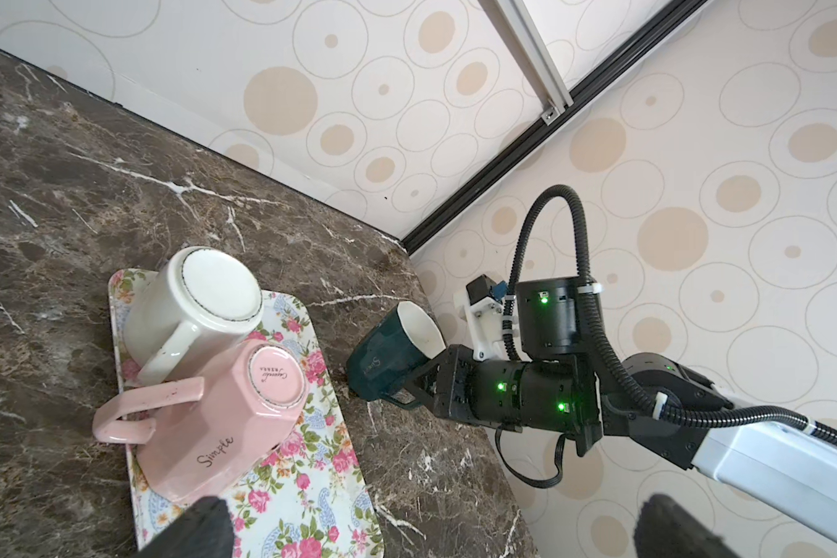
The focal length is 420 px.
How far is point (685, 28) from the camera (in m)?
0.752
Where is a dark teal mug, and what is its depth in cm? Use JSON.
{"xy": [401, 342], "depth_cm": 47.3}
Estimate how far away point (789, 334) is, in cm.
59.9
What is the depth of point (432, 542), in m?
0.493
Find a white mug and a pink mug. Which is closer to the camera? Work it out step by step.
White mug: pixel (199, 309), depth ≈ 31.9 cm
Pink mug: pixel (228, 412), depth ≈ 27.1 cm
Compare the depths: 27.1 < 31.9
Closer to the camera: pink mug
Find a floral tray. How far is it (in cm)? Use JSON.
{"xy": [302, 515], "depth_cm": 38.1}
